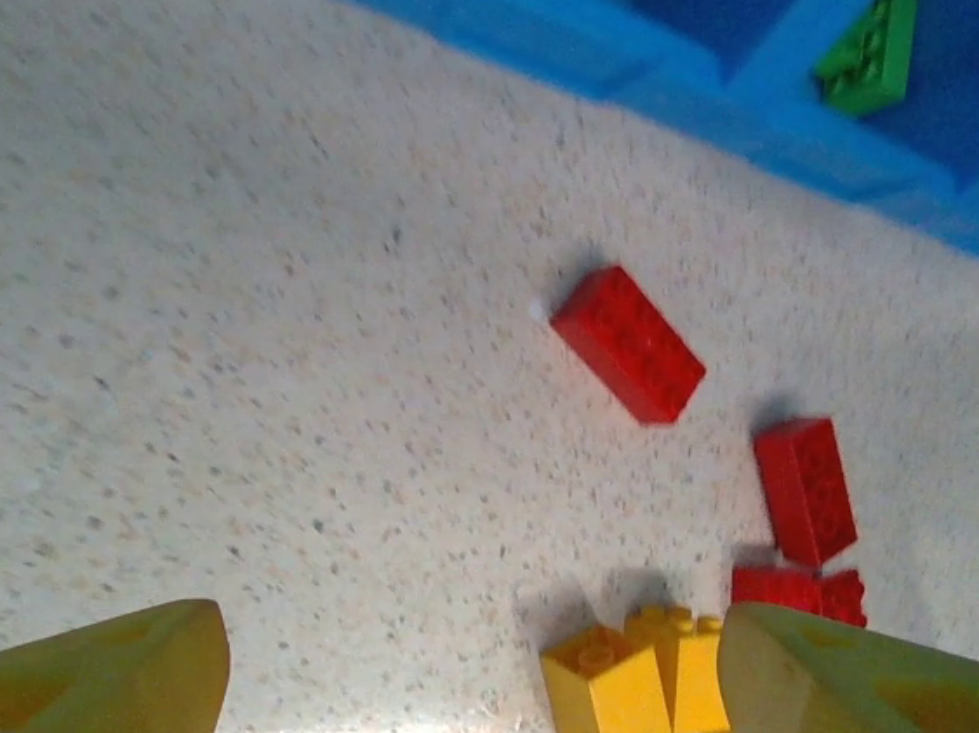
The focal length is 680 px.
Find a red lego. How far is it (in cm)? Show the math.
Position in the image: (609, 322)
Edges: (577, 287), (685, 405)
Apparent size = √((685 - 577)² + (405 - 287)²) = 160 px
True size ≈ 6.5 cm
Depth = focal length · true size / apparent size = 680 · 6.5 / 160 = 27.6 cm
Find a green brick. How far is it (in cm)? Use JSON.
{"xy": [865, 70], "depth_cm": 32.8}
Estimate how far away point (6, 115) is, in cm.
18.9
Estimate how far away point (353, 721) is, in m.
0.231
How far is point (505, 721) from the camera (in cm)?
25.8
